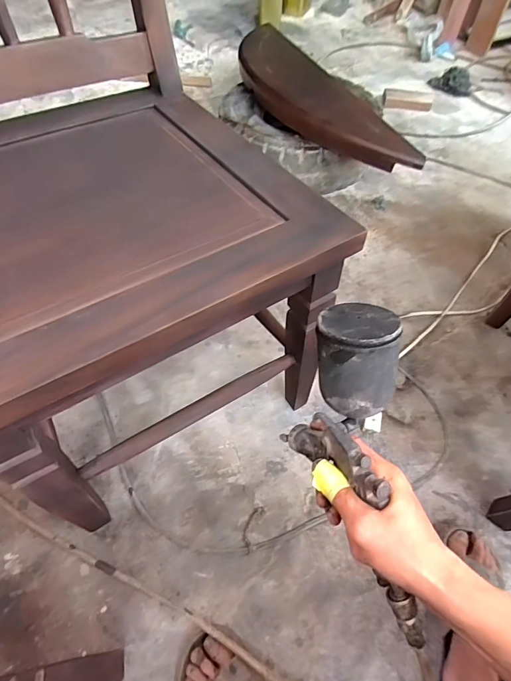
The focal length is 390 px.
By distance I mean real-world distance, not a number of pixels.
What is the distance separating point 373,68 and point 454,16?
0.585 metres

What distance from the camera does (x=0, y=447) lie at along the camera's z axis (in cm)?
36.6

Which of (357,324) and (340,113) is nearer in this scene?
(357,324)

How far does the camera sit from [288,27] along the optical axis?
2.058m

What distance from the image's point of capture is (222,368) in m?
0.866

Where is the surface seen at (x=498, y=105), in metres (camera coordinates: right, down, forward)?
(1.048, -1.014, 1.689)

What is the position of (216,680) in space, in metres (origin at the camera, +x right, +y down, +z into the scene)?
(-0.053, 0.461, 0.531)

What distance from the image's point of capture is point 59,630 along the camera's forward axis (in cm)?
60.2

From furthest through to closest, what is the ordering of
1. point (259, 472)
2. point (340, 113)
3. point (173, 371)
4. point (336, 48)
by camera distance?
1. point (336, 48)
2. point (340, 113)
3. point (173, 371)
4. point (259, 472)

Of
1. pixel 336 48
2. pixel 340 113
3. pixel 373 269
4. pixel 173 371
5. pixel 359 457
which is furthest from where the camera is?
pixel 336 48

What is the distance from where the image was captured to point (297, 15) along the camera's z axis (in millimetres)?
2133

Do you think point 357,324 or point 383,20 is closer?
point 357,324

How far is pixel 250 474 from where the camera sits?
2.419ft

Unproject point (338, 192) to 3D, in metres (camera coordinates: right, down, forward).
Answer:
(0.274, -0.490, 1.299)

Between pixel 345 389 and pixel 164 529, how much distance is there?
47.7 cm

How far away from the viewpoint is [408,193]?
1.293 meters

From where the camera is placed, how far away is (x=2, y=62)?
0.526m

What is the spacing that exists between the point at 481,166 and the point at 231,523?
1494 millimetres

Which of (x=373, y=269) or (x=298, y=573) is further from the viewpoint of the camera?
(x=373, y=269)

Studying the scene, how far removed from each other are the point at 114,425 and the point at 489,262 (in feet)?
3.568

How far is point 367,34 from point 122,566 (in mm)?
2552

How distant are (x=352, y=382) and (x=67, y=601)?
0.602 m

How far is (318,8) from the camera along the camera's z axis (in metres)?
2.181
